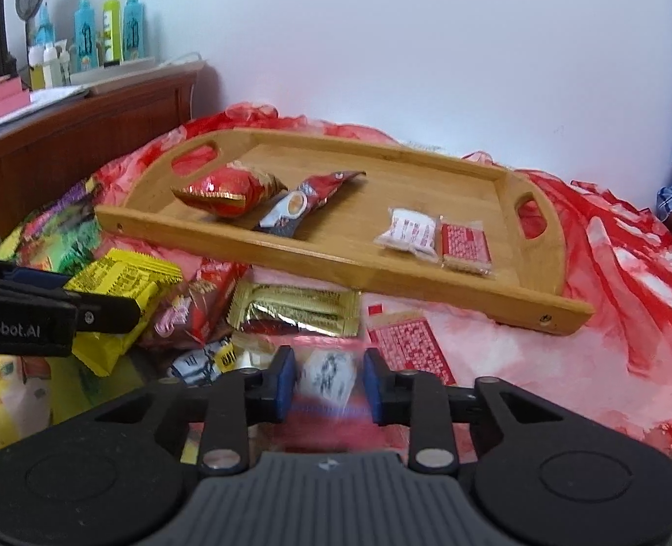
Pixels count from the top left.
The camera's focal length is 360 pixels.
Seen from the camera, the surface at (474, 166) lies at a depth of 40 centimeters.
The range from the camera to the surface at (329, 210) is 31 centimeters.
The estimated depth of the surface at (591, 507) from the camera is 4 centimeters.
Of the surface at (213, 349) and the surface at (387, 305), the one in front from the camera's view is the surface at (213, 349).
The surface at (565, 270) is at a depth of 22 centimeters.
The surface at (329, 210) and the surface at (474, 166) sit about 21 centimeters from each other.
